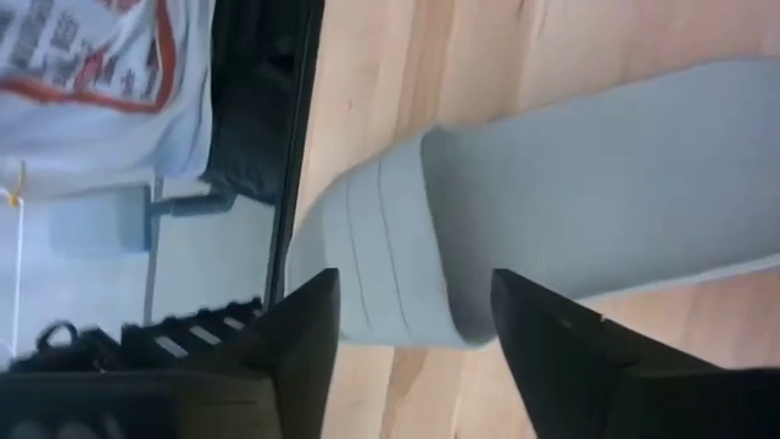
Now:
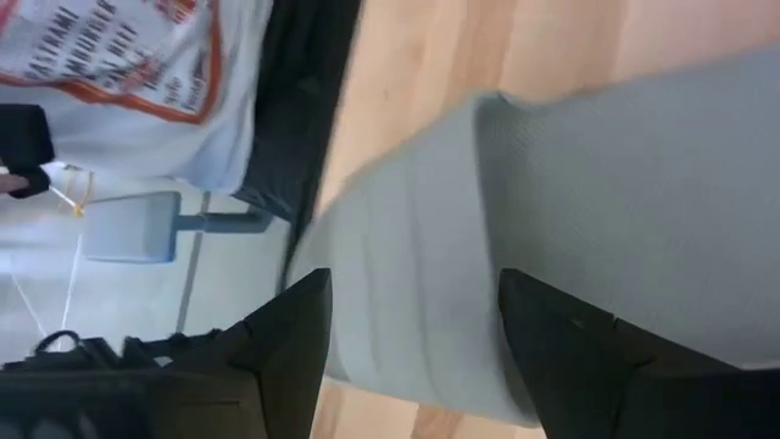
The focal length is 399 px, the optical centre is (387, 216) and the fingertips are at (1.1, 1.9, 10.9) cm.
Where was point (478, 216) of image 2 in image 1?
[429, 220]
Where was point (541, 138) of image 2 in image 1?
[472, 155]
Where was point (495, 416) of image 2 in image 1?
[449, 345]
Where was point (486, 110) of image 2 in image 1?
[430, 143]
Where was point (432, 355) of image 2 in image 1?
[405, 314]
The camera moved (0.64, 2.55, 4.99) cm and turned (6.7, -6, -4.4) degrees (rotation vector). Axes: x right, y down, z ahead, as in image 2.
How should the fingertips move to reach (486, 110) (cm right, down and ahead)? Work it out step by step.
Match in image 1: (430, 143)
Lens distortion: small
Corrected for the turn = (430, 143) rotated by (-6.7, 6, 4.4) degrees = (476, 195)
Disparity in y = 195 - 110 = 85 px
Pixels from centre = 195 - 216 = -21 px
Depth = (focal length * move down - pixels from centre * move ahead) / disparity = (399 * 2.55 - (-21) * 4.99) / 85 = (1017.45 - (-104.79)) / 85 = 1122.24 / 85 = 13.2 cm
Right of the camera = (x - centre x) * depth / focal length = (486 - 387) * 13.2 / 399 = 3.3 cm
Down from the camera = (y - centre y) * depth / focal length = (110 - 216) * 13.2 / 399 = -3.5 cm
Offset = (right, down, depth) - fingertips = (3.3, -3.5, 13.2) - (1.1, 1.9, 10.9) = (2.2, -5.4, 2.3) cm
Between the fingers? no
